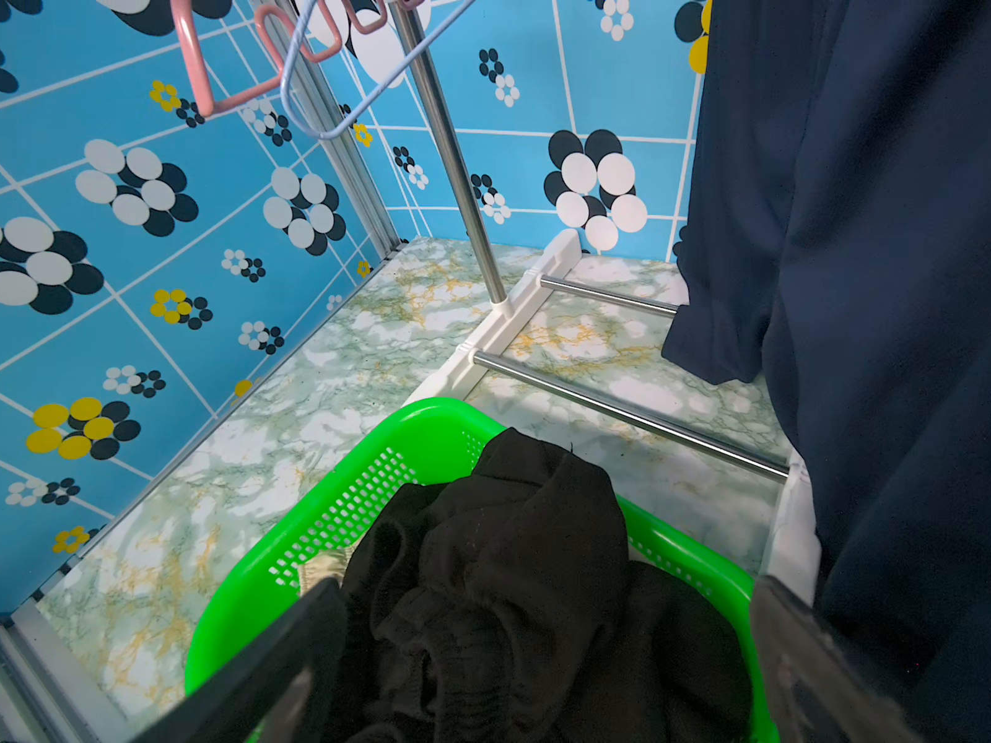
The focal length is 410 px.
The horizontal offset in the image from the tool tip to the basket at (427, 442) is 112 millimetres left.
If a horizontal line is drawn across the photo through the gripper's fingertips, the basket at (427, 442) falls above it.
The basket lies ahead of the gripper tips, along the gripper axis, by 279 millimetres.
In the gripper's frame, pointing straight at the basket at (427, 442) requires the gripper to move down.
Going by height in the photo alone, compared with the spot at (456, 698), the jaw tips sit higher.
